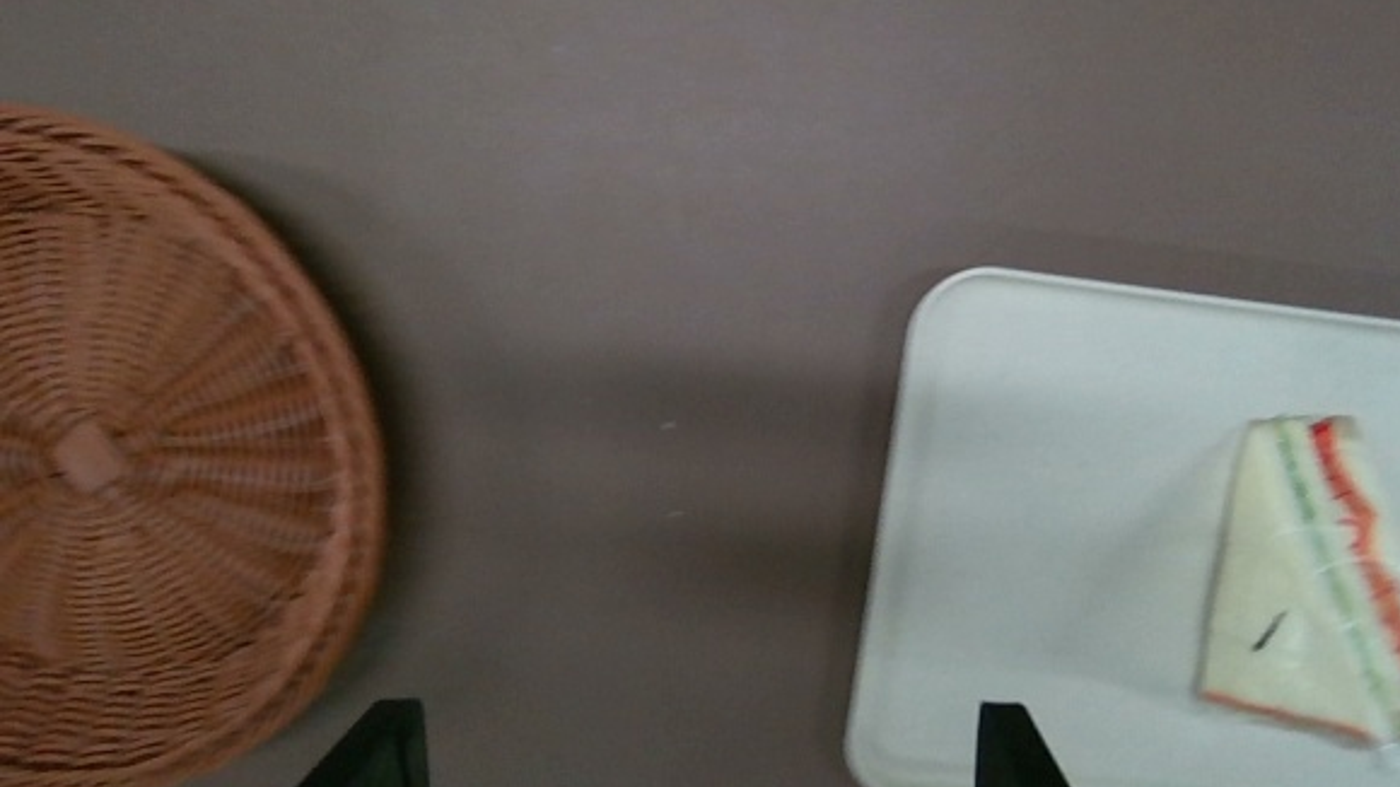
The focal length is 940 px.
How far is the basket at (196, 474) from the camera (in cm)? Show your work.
Actual span ≈ 25.4 cm
Edge pixels: (191, 172), (191, 773)
Span in the image = 773 - 172 = 601 px
Depth = focal length * actual span / span in the image = 940 * 25.4 / 601 = 39.7 cm
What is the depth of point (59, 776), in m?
0.41
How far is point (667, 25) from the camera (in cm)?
39.9
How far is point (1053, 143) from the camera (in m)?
0.41
